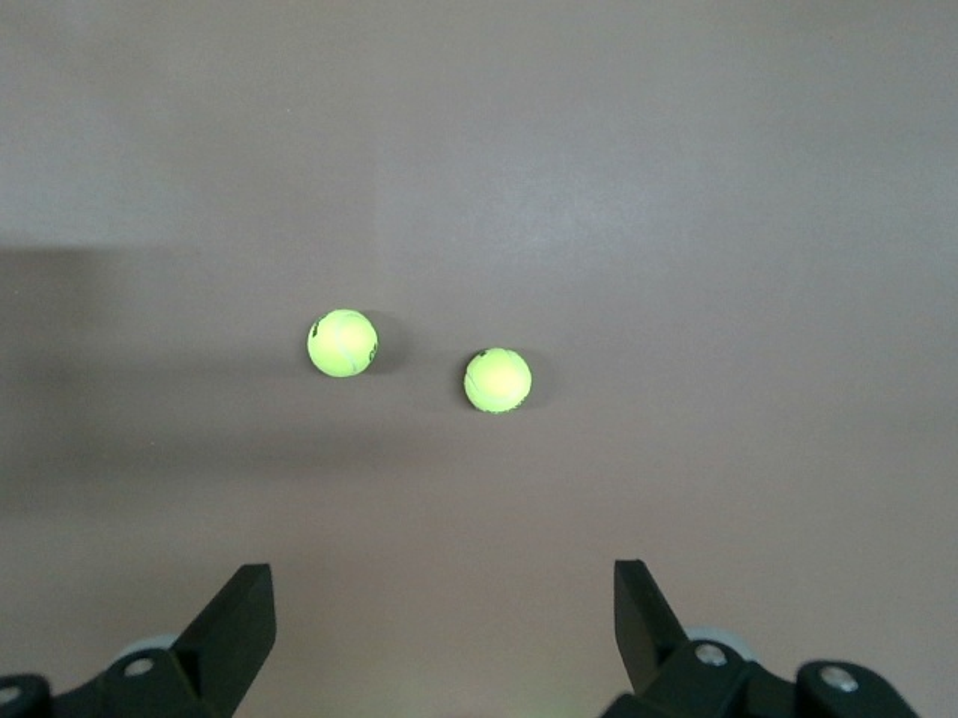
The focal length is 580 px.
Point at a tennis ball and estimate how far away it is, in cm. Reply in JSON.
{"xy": [340, 343], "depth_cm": 54.7}
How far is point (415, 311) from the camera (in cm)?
60.7
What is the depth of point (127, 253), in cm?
58.4
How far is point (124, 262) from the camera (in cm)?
58.5
